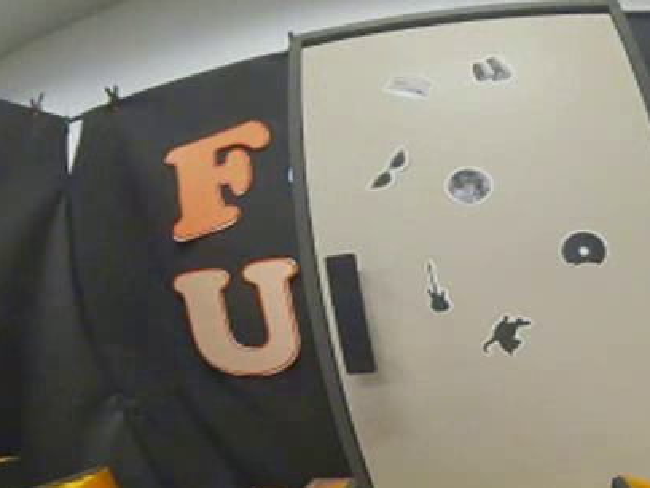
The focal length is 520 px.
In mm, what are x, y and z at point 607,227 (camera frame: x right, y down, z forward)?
(280, -24, 453)

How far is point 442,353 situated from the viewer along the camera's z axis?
0.499 m

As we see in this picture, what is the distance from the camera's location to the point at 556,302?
0.463 metres

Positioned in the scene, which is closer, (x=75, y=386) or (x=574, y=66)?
(x=574, y=66)

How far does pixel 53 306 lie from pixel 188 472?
0.525 meters

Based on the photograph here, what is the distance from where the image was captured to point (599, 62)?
1.563 ft

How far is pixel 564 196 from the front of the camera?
473mm

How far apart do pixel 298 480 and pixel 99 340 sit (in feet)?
1.924

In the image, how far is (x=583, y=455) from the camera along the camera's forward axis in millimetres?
436

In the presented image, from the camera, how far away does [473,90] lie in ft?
1.713

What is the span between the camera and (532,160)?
1.606 feet

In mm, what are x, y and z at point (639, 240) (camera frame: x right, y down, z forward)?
(311, -10, 439)

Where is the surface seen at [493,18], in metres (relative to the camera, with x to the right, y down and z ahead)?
(0.173, -0.305, 0.521)

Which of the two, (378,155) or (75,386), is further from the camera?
(75,386)

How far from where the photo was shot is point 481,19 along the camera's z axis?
525 millimetres

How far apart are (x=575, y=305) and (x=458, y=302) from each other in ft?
0.397

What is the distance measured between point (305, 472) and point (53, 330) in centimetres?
69.9

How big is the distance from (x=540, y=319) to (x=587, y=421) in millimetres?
134

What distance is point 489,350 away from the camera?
1.582 feet

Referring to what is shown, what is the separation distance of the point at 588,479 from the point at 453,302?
10.49 inches

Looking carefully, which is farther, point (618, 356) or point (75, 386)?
point (75, 386)
